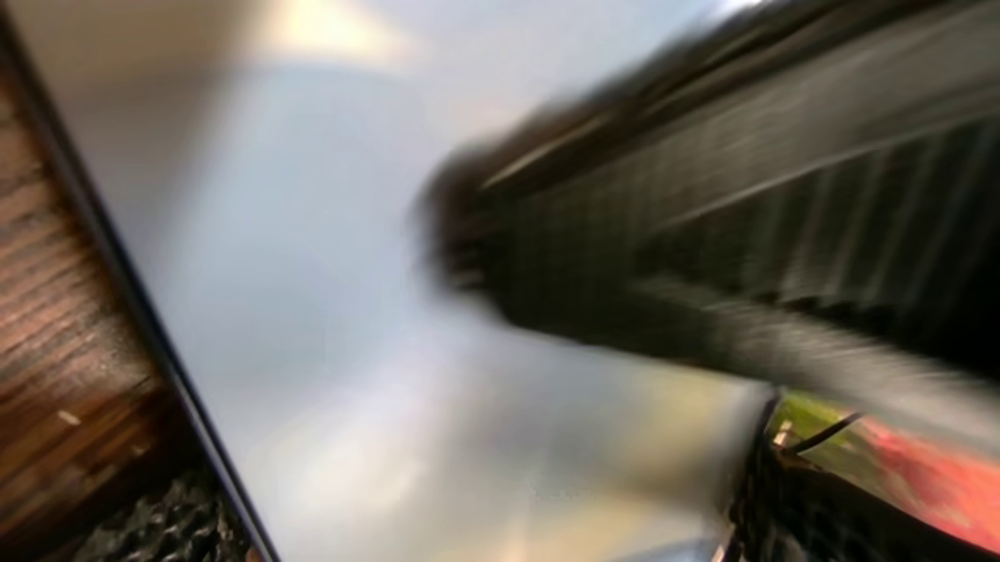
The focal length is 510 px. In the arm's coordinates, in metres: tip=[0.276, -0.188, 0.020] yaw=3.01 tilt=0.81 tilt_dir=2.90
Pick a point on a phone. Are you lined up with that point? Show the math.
Phone: at (422, 434)
Going straight down, the gripper lands at: (420, 400)
Gap right in the picture ≈ -0.001 m
Gap up in the picture ≈ -0.009 m
Picture right, in the arm's axes = (cos(yaw), sin(yaw)) = (cos(3.01), sin(3.01)) = (-0.991, 0.131)
Picture up, in the arm's axes = (-sin(yaw), cos(yaw)) = (-0.131, -0.991)
Move = gap right · picture right + gap up · picture up = -0.001 · (-0.991, 0.131) + (-0.009) · (-0.131, -0.991) = (0.002, 0.009) m
New position = tip + move = (0.276, -0.188) + (0.002, 0.009) = (0.278, -0.179) m
Length of the move = √(0.002² + 0.009²) = 0.009 m
Lined up (within 0.02 m)? 0.009 < 0.02, so yes
